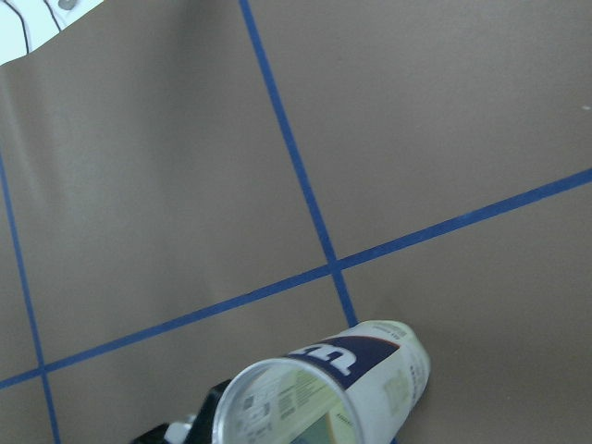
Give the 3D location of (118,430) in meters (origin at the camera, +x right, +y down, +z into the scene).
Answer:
(-0.204, 0.242, 0.489)

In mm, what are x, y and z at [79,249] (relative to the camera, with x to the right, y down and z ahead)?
(-266, 35, 523)

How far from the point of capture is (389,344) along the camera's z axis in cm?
30.9

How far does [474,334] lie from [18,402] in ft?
1.84

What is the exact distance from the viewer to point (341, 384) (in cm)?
22.2

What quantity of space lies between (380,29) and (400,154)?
0.12 meters

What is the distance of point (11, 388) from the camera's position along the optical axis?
555mm

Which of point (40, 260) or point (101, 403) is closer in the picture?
point (101, 403)

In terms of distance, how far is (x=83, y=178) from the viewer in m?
0.53

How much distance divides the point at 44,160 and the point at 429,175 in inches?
18.78

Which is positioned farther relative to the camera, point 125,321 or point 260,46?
point 125,321

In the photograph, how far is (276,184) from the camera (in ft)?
1.42

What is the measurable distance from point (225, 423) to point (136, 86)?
41.3 centimetres

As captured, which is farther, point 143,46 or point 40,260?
point 40,260

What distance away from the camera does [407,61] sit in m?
0.39

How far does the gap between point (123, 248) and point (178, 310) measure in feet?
0.34

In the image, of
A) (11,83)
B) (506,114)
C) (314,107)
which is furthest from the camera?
(11,83)

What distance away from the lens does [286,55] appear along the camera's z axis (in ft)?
1.43

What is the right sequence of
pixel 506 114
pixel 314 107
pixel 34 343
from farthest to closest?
1. pixel 34 343
2. pixel 314 107
3. pixel 506 114

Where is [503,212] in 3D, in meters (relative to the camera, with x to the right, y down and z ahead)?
(0.174, -0.007, 0.358)

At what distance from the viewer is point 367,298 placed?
0.40 m

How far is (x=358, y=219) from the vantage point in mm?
402

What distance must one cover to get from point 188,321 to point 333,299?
0.17m
